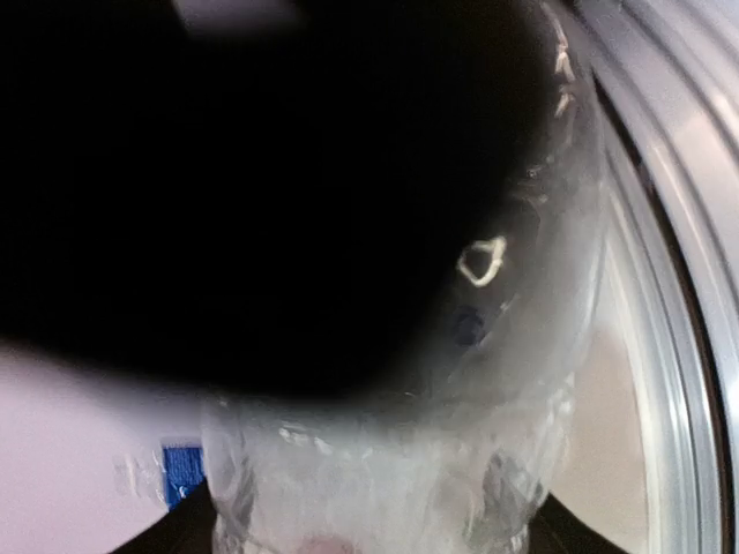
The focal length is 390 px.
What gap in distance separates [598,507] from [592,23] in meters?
0.280

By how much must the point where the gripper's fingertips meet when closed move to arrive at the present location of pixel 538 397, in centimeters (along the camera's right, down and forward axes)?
(9.3, 1.7, 10.0)

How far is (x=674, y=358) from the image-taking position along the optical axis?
140 millimetres

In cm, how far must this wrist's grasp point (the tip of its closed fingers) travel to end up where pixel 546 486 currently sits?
14.2

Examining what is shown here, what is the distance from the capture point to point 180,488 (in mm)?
260

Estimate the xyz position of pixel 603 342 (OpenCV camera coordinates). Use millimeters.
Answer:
(118, 36, 170)

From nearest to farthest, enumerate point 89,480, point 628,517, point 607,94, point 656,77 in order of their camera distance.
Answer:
point 628,517 < point 656,77 < point 607,94 < point 89,480

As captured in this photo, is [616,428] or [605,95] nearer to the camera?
[616,428]

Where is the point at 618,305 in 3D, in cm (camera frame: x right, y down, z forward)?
(12.4, 1.7, 16.6)

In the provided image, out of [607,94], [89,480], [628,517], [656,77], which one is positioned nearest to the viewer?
[628,517]

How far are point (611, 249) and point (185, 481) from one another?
34.0cm

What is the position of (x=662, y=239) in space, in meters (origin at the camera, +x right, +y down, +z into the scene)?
(0.144, -0.015, 0.154)

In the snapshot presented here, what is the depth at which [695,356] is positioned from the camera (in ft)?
0.423

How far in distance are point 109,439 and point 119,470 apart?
1.26 inches

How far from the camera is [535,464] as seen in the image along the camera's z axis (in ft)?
0.596

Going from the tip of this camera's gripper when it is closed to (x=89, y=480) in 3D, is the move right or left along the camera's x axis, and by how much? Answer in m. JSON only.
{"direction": "left", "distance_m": 0.252}

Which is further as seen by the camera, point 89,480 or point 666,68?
point 89,480

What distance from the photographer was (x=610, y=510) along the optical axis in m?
0.142

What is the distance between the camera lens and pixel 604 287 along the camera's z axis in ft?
0.577

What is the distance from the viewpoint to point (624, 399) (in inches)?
6.04

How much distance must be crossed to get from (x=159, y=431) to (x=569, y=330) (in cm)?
32.2

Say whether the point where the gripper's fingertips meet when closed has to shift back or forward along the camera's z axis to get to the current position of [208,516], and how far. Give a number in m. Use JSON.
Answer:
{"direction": "back", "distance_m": 0.028}

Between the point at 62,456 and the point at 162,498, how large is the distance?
120mm

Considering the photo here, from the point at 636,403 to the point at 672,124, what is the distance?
0.138 meters

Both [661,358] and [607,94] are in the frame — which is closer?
[661,358]

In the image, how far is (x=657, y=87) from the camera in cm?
15.3

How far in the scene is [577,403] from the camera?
17.4 cm
